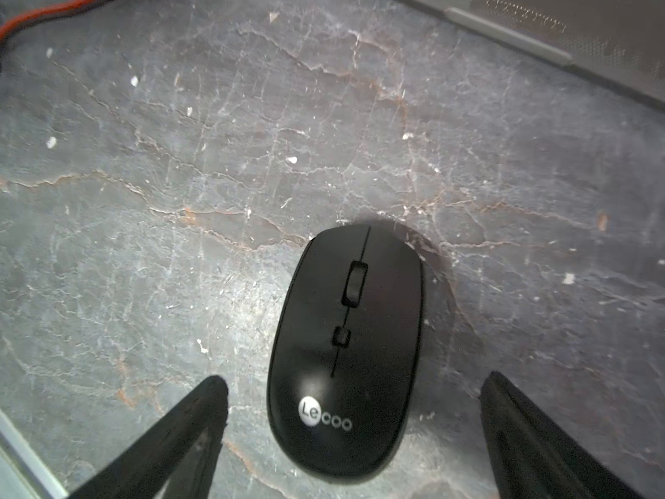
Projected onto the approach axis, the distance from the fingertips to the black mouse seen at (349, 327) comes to 23 mm.
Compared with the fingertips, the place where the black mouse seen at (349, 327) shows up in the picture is higher.
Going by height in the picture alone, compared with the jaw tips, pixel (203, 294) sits higher.
